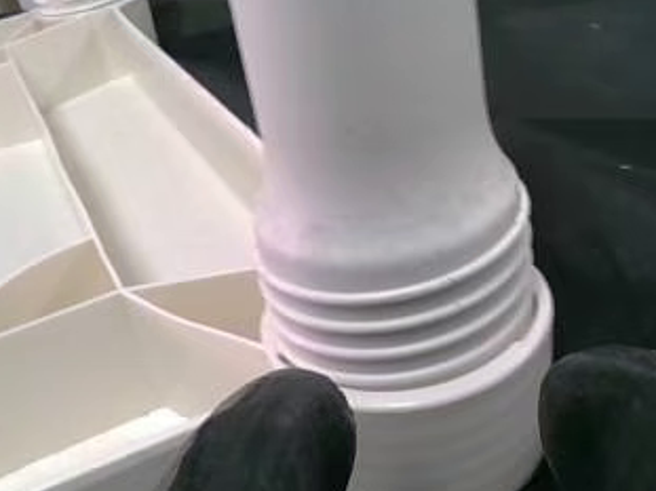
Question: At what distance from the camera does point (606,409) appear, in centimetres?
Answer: 8.1 centimeters

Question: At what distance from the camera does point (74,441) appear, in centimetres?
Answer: 17.9 centimeters

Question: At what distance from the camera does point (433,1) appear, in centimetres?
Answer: 11.8 centimeters

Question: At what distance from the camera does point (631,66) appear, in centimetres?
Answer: 34.6 centimeters

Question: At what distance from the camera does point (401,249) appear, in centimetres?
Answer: 12.8 centimeters

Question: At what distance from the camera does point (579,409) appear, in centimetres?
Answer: 8.7 centimeters

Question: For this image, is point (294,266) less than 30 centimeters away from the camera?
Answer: Yes

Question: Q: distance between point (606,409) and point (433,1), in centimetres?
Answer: 6.3 centimeters

